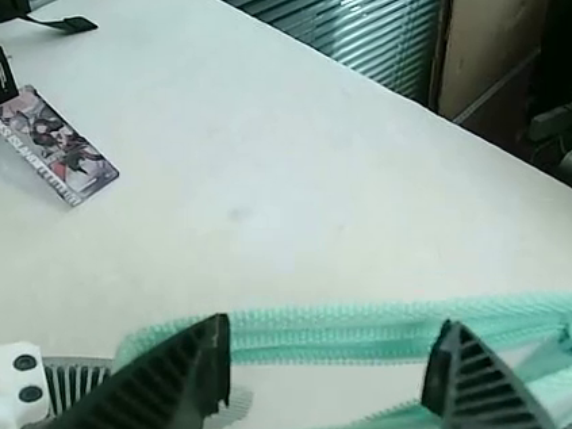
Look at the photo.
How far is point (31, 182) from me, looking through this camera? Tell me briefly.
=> 45.8 centimeters from the camera.
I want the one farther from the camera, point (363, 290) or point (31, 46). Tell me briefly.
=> Farther: point (31, 46)
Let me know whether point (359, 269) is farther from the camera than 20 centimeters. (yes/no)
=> Yes.
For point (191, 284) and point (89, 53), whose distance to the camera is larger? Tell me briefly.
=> Point (89, 53).
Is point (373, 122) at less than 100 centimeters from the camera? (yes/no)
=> Yes.
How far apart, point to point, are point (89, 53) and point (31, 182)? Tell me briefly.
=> Best guess: 17.9 centimeters.
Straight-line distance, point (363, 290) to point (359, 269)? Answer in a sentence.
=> I get 1.7 centimeters.
